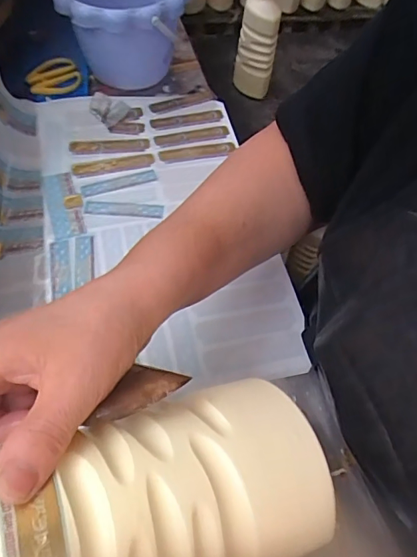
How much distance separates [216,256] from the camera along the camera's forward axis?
300mm

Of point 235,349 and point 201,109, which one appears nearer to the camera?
point 235,349

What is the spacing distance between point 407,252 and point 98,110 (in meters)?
0.454

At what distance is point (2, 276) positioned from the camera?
17.25 inches

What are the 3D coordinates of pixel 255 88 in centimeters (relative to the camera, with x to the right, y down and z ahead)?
(10.8, -42.9, 104.4)

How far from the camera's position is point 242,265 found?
1.114 ft

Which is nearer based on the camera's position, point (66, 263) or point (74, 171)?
point (66, 263)

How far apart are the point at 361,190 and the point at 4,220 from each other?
1.176 feet

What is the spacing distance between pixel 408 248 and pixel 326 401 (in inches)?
7.22

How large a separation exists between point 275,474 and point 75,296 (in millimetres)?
143

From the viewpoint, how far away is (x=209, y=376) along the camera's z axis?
400 millimetres

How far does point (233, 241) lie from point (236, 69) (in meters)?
0.866

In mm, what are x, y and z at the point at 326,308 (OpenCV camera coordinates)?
(82, 21, 314)

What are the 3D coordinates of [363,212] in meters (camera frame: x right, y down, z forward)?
(0.100, -0.042, 0.292)

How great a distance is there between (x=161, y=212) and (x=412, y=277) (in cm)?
30.0

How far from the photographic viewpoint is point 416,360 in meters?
0.259

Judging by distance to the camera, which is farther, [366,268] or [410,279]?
[366,268]

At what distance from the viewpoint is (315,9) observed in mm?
1394

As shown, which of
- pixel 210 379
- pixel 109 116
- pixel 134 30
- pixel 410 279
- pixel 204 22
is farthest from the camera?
pixel 204 22

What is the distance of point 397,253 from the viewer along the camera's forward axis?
26.0 cm

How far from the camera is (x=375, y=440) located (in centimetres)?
28.5

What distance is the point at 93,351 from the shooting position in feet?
0.723

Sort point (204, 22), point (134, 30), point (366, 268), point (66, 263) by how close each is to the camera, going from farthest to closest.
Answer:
1. point (204, 22)
2. point (134, 30)
3. point (66, 263)
4. point (366, 268)
